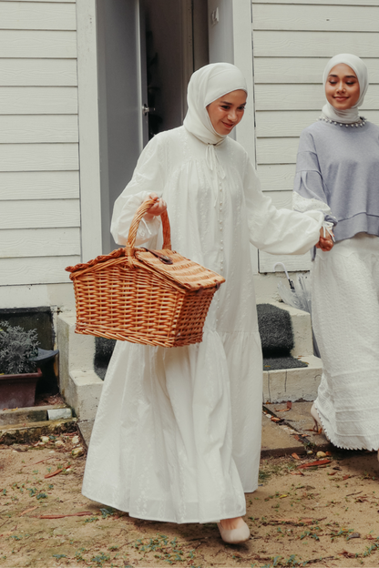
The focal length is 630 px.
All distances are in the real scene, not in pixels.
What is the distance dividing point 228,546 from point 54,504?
0.92 m

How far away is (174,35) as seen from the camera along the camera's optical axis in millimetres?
7102

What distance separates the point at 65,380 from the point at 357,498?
2.34 meters

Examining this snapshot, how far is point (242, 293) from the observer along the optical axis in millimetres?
2896

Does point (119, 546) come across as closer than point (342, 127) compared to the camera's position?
Yes

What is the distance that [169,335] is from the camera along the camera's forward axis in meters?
2.29

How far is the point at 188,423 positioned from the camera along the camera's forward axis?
2.57 meters

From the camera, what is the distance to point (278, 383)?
4426 mm

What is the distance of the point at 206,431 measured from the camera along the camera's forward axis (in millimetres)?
2496

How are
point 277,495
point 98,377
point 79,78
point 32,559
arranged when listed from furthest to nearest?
point 79,78 > point 98,377 > point 277,495 > point 32,559

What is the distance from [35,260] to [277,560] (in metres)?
3.23

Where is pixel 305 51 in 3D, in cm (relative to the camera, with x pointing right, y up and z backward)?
(97, 194, -530)

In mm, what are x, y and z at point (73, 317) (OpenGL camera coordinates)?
(-865, -247, -4723)

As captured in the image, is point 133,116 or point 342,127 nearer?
point 342,127

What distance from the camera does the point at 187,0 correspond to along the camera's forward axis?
22.3 feet

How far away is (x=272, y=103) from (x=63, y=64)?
1721 millimetres

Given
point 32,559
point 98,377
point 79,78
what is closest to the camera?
point 32,559

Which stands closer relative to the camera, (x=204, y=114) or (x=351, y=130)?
(x=204, y=114)

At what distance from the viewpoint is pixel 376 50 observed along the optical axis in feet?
17.8

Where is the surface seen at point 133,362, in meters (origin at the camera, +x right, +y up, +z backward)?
(-0.24, -0.34, -2.76)

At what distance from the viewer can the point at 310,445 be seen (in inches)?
144

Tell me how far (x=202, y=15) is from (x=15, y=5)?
2.59 metres

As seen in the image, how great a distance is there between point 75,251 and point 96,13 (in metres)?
1.88
